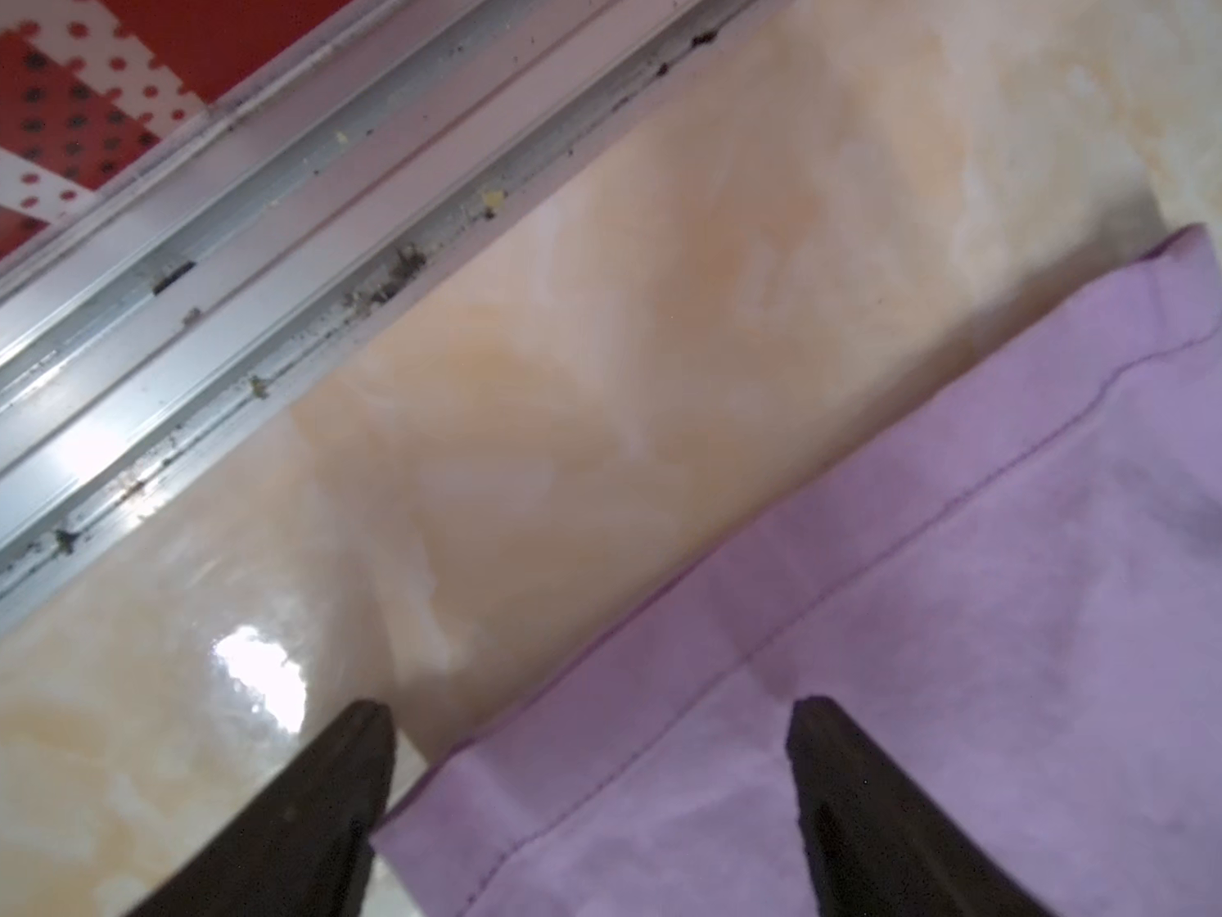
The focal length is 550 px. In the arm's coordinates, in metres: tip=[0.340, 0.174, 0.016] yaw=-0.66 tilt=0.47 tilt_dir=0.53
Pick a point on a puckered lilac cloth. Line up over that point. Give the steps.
Puckered lilac cloth: pixel (1043, 584)
Spot straight below the gripper: (584, 731)
Offset right in the image ≈ 0.089 m
Offset up in the image ≈ 0.019 m
Image right, in the arm's axes = (cos(yaw), sin(yaw)) = (cos(-0.66), sin(-0.66)) = (0.790, -0.613)
Image up, in the arm's axes = (-sin(yaw), cos(yaw)) = (0.613, 0.790)
Move = offset right × image right + offset up × image up = 0.089 × (0.790, -0.613) + 0.019 × (0.613, 0.790) = (0.082, -0.040) m
New position = tip + move = (0.340, 0.174) + (0.082, -0.040) = (0.422, 0.134) m
Length of the move = √(0.082² + (-0.040)²) = 0.091 m
Lined up before moving (within 0.02 m)? 0.091 ≥ 0.02, so no
